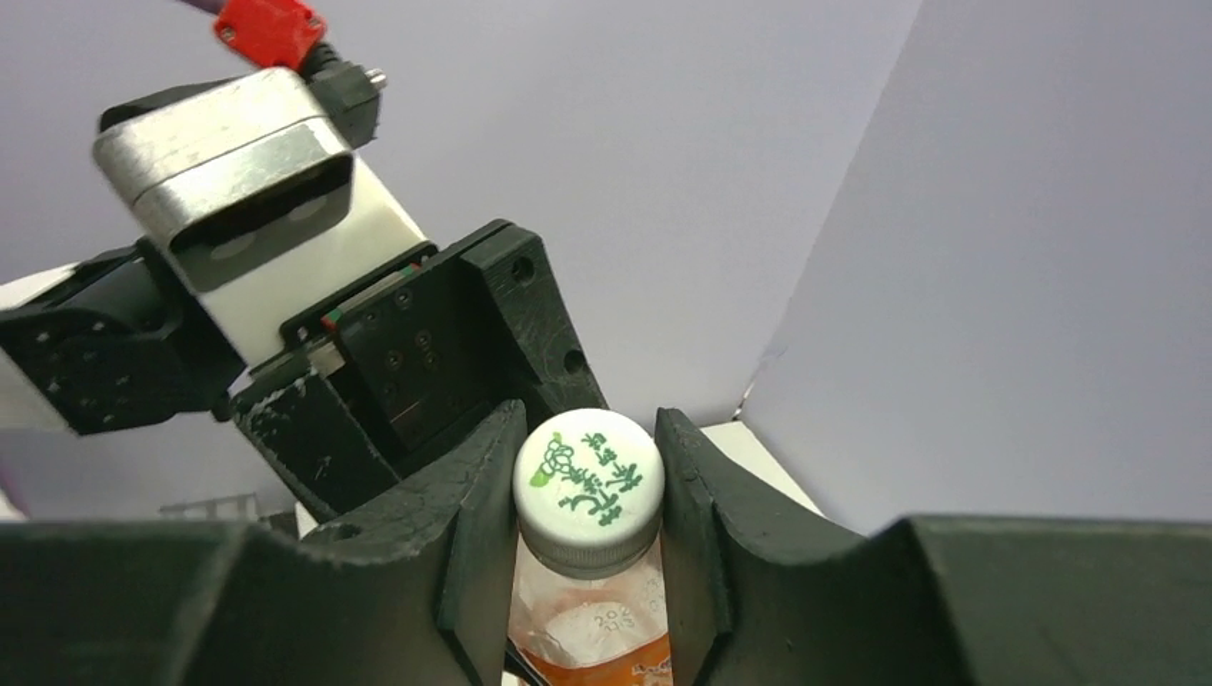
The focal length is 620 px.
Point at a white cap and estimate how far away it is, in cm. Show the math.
Location: (586, 470)
Edges: (588, 409), (588, 578)
Size in the image = 578 - 409 = 169 px
Physical size ~ 3.2 cm
Depth = focal length * physical size / size in the image = 620 * 3.2 / 169 = 11.7 cm
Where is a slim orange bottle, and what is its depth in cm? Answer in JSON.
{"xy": [586, 615], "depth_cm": 13.0}
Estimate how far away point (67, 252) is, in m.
0.478
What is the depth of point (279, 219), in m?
0.137
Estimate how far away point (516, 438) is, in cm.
12.9
